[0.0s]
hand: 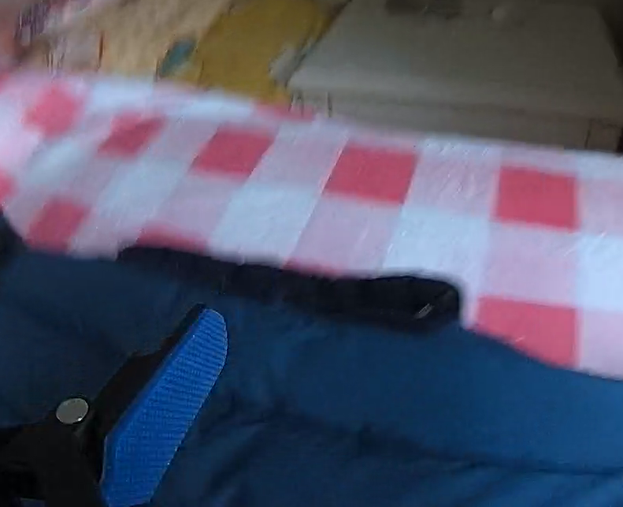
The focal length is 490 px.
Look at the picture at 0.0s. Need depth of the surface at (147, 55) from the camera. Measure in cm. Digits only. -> 76.2
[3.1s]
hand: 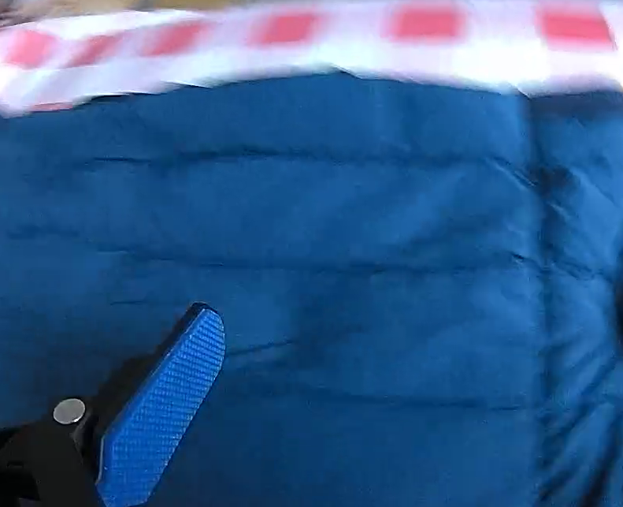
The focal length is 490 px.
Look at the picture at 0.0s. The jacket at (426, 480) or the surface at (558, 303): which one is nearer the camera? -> jacket at (426, 480)
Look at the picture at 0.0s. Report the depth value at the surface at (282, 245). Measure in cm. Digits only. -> 29.6
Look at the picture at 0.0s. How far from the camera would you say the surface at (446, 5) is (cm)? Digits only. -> 80.9
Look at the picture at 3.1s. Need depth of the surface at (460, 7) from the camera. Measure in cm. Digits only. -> 32.7
